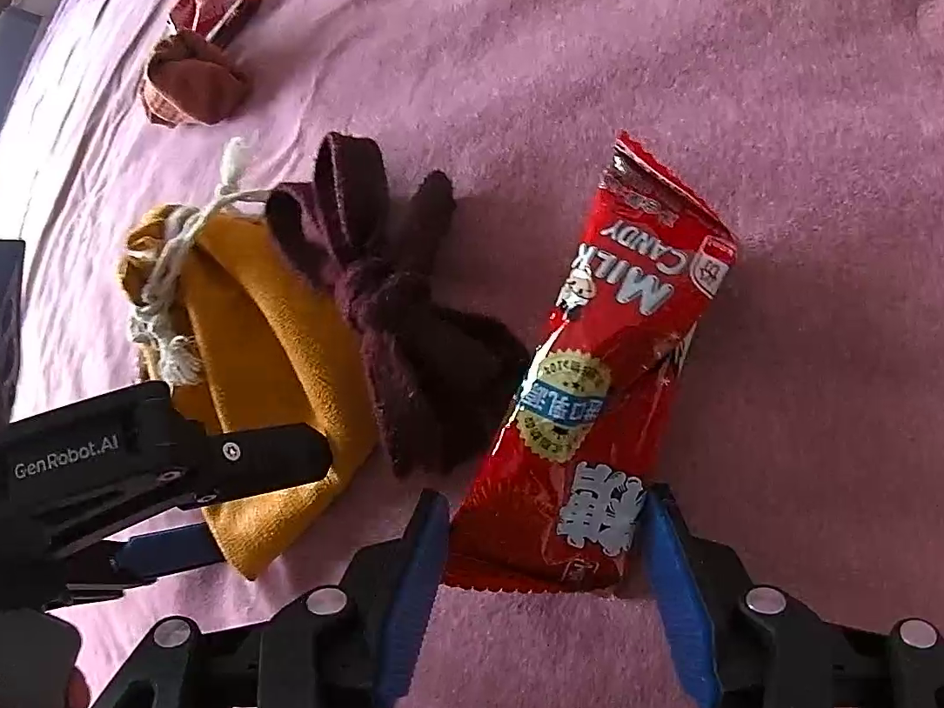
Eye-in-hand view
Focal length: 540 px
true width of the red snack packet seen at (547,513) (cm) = 3
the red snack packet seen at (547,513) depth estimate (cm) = 11
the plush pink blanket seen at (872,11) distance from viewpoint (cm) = 11
